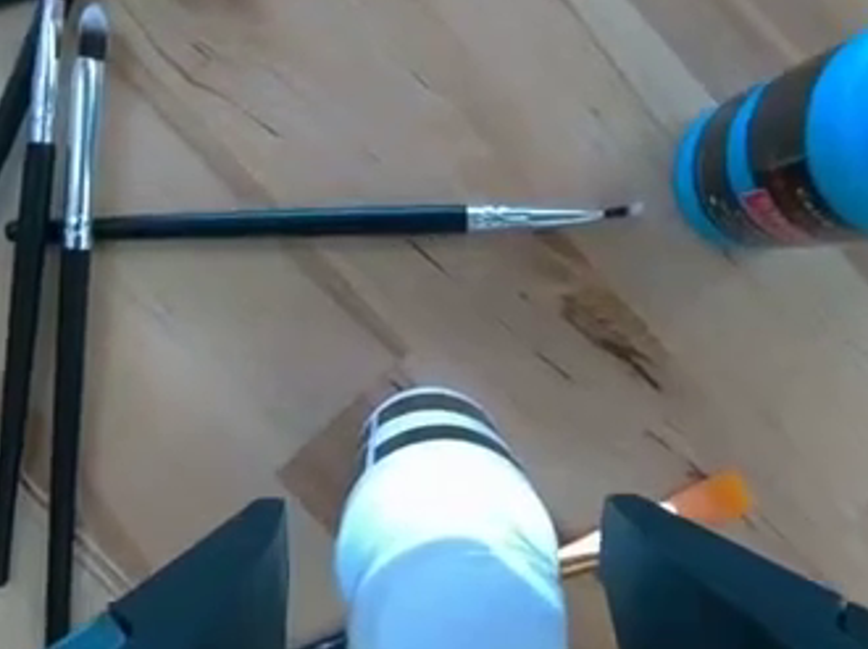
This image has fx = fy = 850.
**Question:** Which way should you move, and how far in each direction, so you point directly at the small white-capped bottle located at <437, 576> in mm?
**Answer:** Left 4 millimetres, down 2 millimetres

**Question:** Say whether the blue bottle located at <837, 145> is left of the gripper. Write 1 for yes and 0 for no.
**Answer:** 0

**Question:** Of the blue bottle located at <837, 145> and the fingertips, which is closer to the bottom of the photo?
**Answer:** The fingertips

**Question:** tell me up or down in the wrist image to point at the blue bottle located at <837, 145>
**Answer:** Up

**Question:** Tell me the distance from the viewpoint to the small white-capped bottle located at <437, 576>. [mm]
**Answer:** ~102 millimetres

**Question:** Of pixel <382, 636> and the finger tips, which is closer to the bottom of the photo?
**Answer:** Pixel <382, 636>

